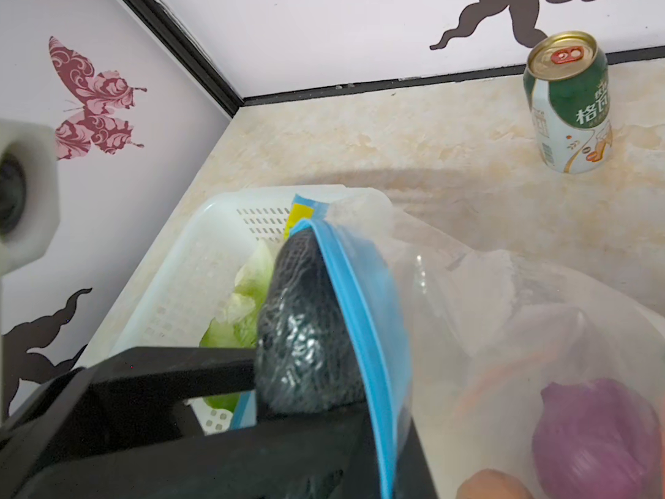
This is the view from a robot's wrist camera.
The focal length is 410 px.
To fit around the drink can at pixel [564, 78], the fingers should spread 6.3 centimeters.
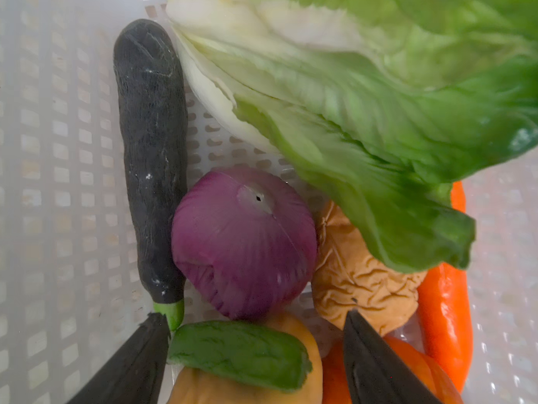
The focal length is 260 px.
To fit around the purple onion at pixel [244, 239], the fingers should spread 6.4 centimeters.
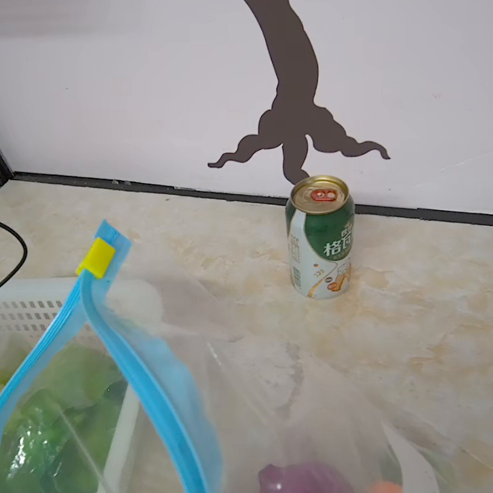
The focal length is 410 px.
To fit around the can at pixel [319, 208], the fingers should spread 6.0 centimeters.
